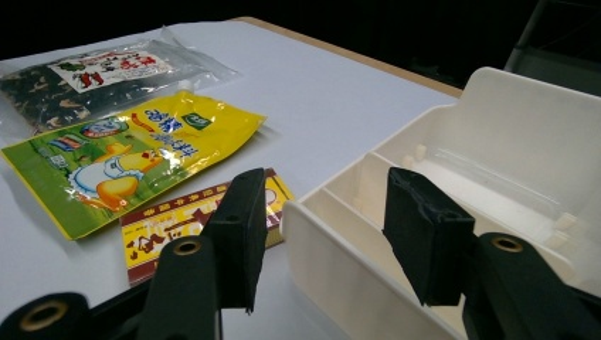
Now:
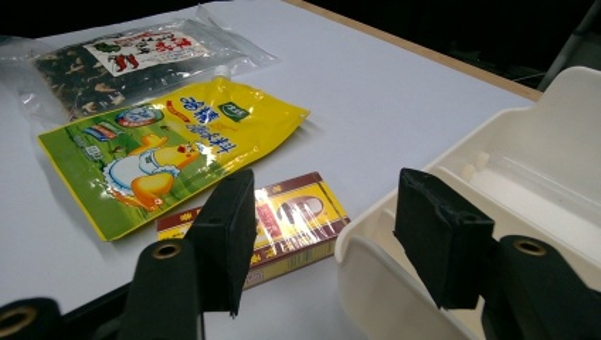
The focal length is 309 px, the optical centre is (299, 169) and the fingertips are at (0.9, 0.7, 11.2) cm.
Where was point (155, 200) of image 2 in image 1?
[120, 201]
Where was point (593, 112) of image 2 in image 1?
[502, 105]
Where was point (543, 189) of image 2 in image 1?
[473, 174]
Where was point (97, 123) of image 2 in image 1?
[61, 136]
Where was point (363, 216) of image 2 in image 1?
[306, 196]
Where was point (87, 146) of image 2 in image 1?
[51, 156]
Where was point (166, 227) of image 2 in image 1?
[130, 222]
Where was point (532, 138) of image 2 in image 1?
[459, 130]
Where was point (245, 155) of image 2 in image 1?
[208, 158]
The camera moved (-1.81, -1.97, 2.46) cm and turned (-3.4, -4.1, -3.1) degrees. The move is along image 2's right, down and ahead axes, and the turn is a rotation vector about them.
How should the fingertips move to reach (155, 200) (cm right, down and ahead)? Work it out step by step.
Match in image 1: (120, 201)
Lens distortion: small
Without the rotation = (120, 201) rotated by (3.4, 4.1, 3.1) degrees = (148, 173)
Shift in y = 173 - 200 = -27 px
Pixels from centre = 173 - 169 = 4 px
Depth = (focal length × move down - pixels from centre × move ahead) / shift = (309 × (-1.97) - 4 × 2.46) / (-27) = (-608.73 - 9.84) / (-27) = -618.57 / (-27) = 22.9 cm
Right of the camera = (x - centre x) × depth / focal length = (155 - 299) × 22.9 / 309 = -10.7 cm
Down from the camera = (y - centre y) × depth / focal length = (200 - 169) × 22.9 / 309 = 2.3 cm
Offset = (right, down, depth) - fingertips = (-10.7, 2.3, 22.9) - (0.9, 0.7, 11.2) = (-11.6, 1.6, 11.7) cm
If I closed now, would that point be between the fingertips? no
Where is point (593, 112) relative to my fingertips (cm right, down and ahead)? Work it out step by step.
Match in image 1: (502, 105)
Lens distortion: small
Without the rotation = (502, 105) rotated by (3.4, 4.1, 3.1) degrees = (542, 94)
Shift in x = 542 - 593 = -51 px
Pixels from centre = 542 - 299 = 243 px
Depth = (focal length × move right - pixels from centre × move ahead) / shift = (309 × (-1.81) - 243 × 2.46) / (-51) = (-559.29 - 597.78) / (-51) = -1157.07 / (-51) = 22.7 cm
Right of the camera = (x - centre x) × depth / focal length = (593 - 299) × 22.7 / 309 = 21.6 cm
Down from the camera = (y - centre y) × depth / focal length = (112 - 169) × 22.7 / 309 = -4.2 cm
Offset = (right, down, depth) - fingertips = (21.6, -4.2, 22.7) - (0.9, 0.7, 11.2) = (20.7, -4.9, 11.5) cm
If I closed now, would that point be between the fingertips? no
